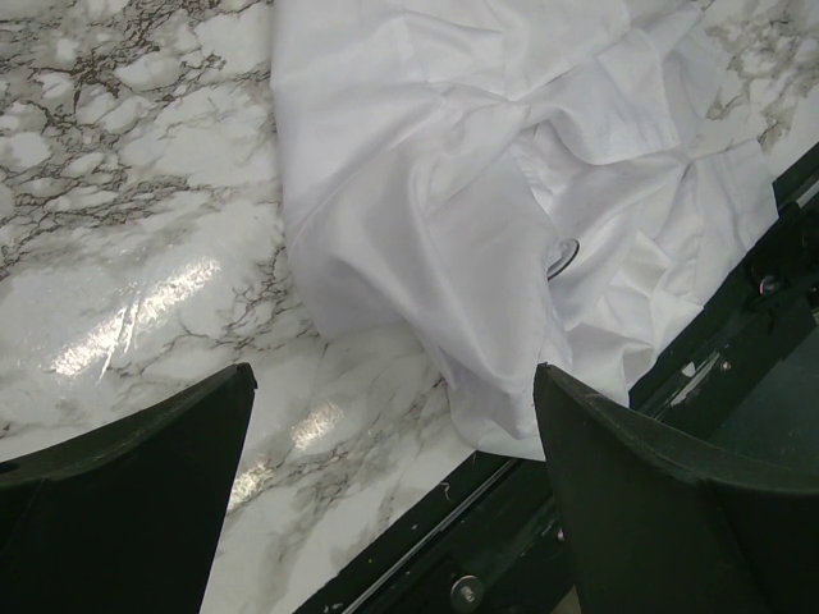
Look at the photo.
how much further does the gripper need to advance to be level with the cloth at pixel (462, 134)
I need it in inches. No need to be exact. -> Approximately 8 inches.
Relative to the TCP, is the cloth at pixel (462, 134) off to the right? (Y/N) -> Y
